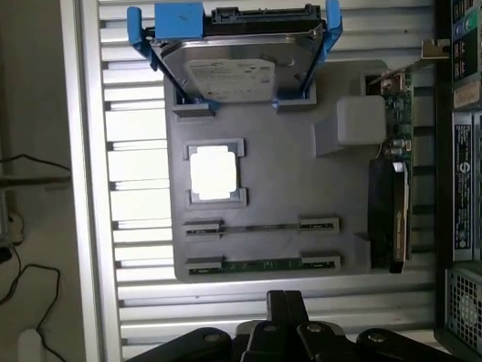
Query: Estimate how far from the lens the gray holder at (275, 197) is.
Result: 348 mm.
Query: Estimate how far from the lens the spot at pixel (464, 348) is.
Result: 309 mm.
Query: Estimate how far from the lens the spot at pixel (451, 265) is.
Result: 334 mm.
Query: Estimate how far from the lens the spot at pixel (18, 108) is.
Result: 1211 mm.
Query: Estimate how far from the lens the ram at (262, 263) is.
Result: 348 mm.
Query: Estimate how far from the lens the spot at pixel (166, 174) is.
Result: 361 mm.
